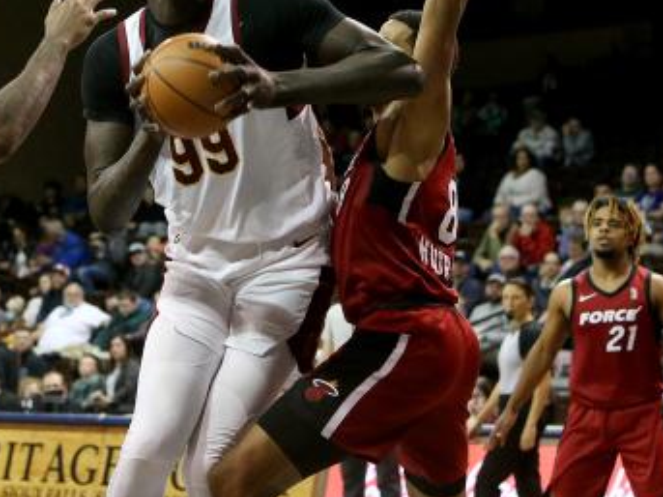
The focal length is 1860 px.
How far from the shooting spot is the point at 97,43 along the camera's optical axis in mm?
5569

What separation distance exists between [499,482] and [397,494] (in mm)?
1382

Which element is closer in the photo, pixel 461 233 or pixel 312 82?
pixel 312 82

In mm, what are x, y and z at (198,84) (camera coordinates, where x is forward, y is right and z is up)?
(4693, -338, 416)

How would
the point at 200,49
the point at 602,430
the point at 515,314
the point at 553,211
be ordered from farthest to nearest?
the point at 553,211 → the point at 515,314 → the point at 602,430 → the point at 200,49

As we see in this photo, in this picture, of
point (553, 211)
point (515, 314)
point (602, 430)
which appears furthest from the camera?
point (553, 211)

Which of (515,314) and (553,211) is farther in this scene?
(553,211)

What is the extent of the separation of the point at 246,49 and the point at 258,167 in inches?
13.6

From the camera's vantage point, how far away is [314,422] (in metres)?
5.24

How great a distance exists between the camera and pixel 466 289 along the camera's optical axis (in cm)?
1722

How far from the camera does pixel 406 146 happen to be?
17.8ft

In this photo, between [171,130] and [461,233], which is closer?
[171,130]

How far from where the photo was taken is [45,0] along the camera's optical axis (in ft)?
89.3

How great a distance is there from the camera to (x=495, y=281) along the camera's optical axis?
628 inches

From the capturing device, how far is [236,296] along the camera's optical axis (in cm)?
547

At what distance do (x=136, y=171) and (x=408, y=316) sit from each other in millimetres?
928

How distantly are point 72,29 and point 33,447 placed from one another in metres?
11.0

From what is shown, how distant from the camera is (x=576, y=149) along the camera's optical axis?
72.7 ft

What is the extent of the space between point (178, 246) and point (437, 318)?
800mm

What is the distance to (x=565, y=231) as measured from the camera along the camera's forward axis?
58.8ft

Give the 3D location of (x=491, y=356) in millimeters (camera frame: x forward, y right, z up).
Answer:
(14846, 1270, -857)

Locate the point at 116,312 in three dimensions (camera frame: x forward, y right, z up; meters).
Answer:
(18.69, -2.16, -0.64)

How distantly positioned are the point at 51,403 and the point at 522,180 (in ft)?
21.0
